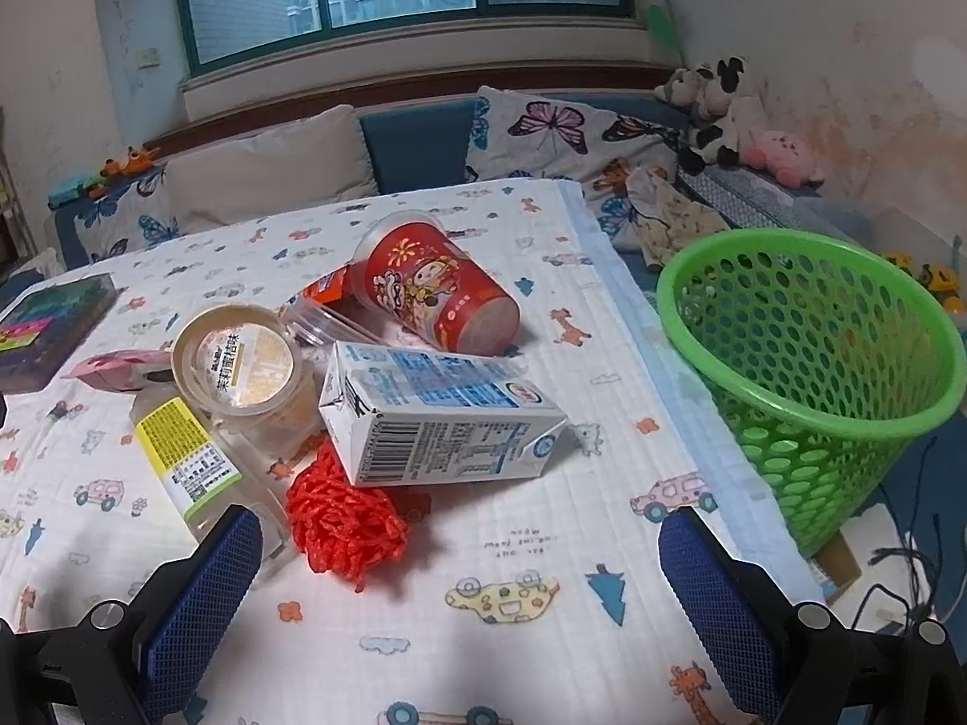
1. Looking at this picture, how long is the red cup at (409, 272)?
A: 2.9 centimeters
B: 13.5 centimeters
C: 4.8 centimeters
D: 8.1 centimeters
B
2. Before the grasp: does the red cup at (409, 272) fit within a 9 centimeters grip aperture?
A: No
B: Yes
B
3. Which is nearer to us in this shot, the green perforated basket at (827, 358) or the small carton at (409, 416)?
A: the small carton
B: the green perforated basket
A
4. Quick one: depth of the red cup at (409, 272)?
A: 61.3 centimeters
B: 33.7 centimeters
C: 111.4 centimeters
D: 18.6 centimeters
B
